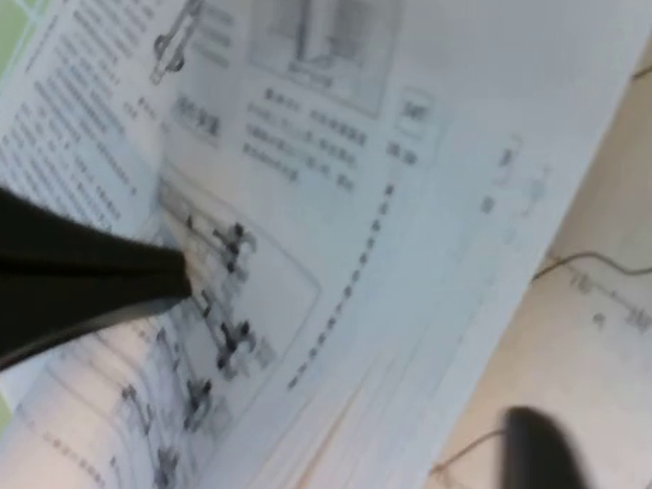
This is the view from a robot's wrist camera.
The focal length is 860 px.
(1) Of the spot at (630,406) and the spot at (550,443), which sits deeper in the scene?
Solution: The spot at (630,406).
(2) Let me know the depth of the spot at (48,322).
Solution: 8 inches.
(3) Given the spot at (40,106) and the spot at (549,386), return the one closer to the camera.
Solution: The spot at (549,386).
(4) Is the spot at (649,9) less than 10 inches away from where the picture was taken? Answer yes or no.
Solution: Yes.
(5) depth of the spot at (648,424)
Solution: 7 inches.
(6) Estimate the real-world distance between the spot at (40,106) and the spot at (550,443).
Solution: 11 inches.
